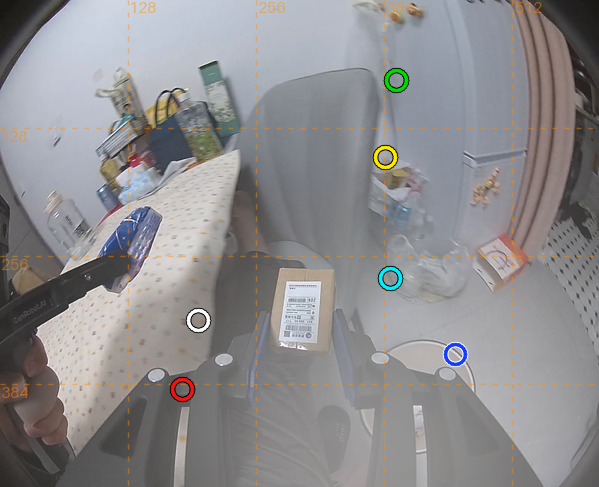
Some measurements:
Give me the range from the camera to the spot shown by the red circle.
The spot shown by the red circle sits about 2.5 inches away.
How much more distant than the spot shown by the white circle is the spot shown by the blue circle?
5.3 inches farther.
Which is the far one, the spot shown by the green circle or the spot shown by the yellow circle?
the spot shown by the yellow circle
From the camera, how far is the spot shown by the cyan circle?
Depth: 37.6 inches.
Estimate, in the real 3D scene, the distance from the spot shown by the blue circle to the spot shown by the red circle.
They're about 19.4 inches apart.
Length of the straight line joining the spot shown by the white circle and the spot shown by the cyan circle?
34.9 inches
